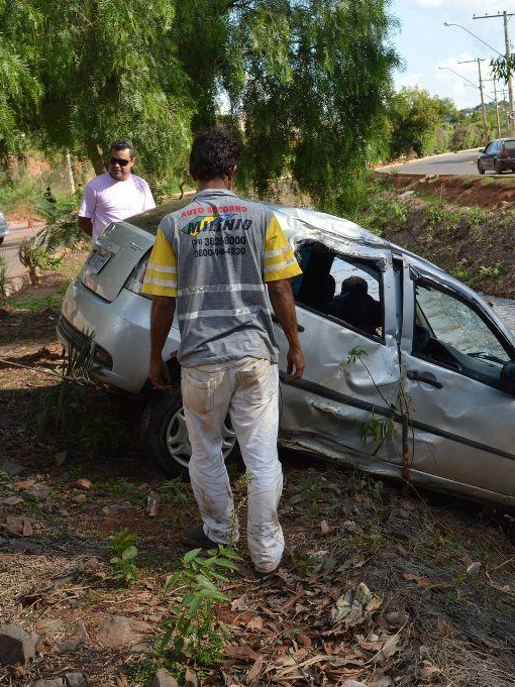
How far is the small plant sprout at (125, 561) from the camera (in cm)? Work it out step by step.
Edges: (121, 529), (127, 587)
Real span ≈ 26.5 cm
Span in the image = √((127 − 121)² + (587 − 529)²) = 58 px
Focal length ≈ 870 px
Distance = focal length × real span / span in the image = 870 × 26.5 / 58 = 397.5 cm
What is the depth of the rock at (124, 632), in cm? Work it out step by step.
Edges: (101, 622), (149, 631)
Real span ≈ 19.5 cm
Span in the image = √((149 − 101)² + (631 − 622)²) = 49 px
Distance = focal length × real span / span in the image = 870 × 19.5 / 49 = 346.2 cm
